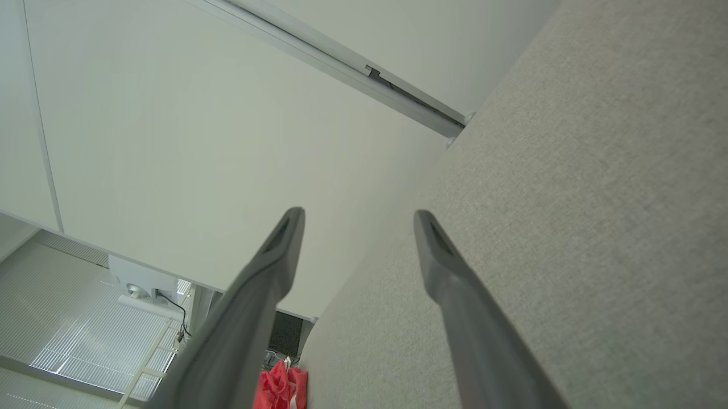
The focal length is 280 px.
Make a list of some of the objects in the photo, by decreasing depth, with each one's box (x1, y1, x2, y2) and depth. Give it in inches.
1. white projector: [109, 254, 184, 322]; 58.9 in
2. beige fabric partition: [301, 0, 728, 409]; 6.5 in

